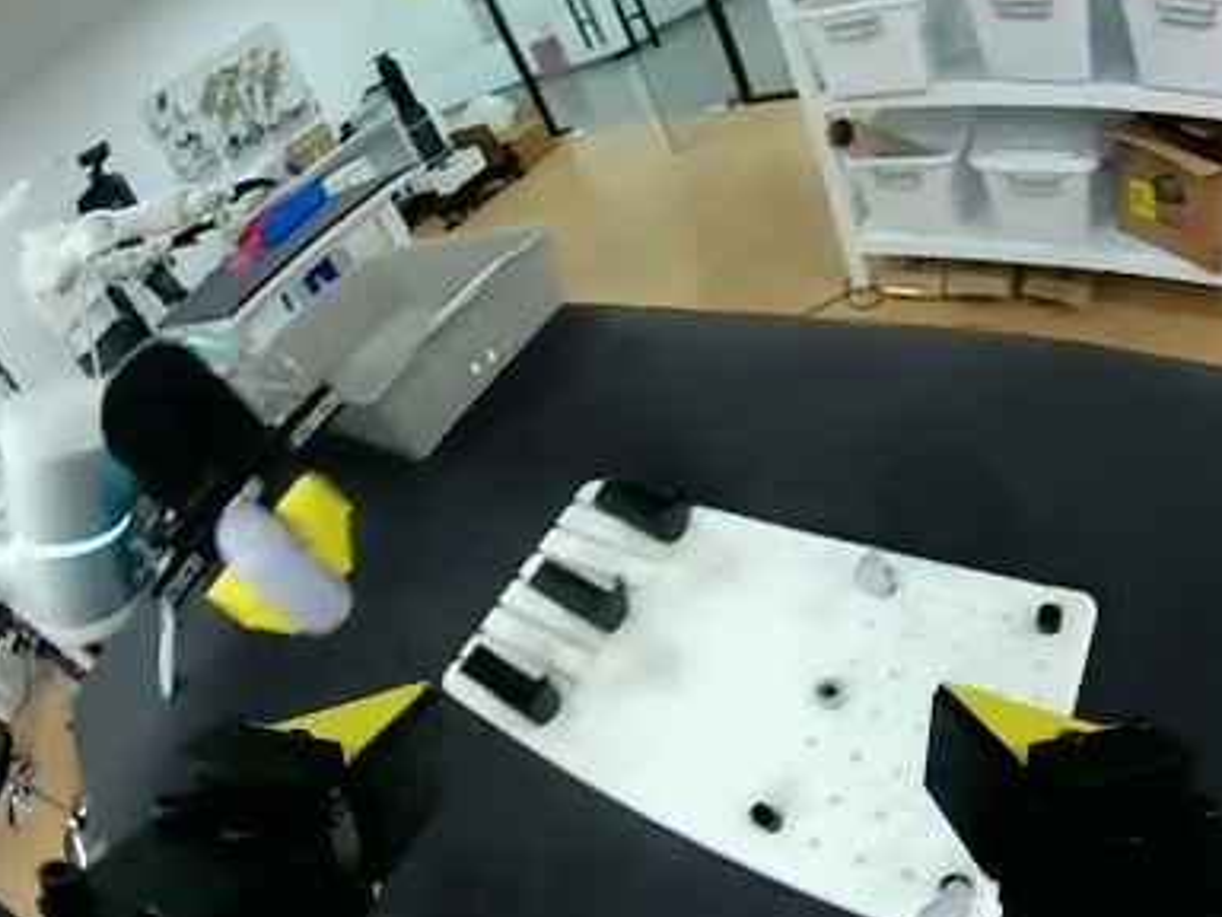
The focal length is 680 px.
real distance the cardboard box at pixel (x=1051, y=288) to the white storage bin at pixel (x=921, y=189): 0.412 m.
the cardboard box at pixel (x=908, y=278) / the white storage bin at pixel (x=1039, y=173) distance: 0.513 m.
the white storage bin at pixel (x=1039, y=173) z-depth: 1.291 m.
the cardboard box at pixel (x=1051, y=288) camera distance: 1.499 m.
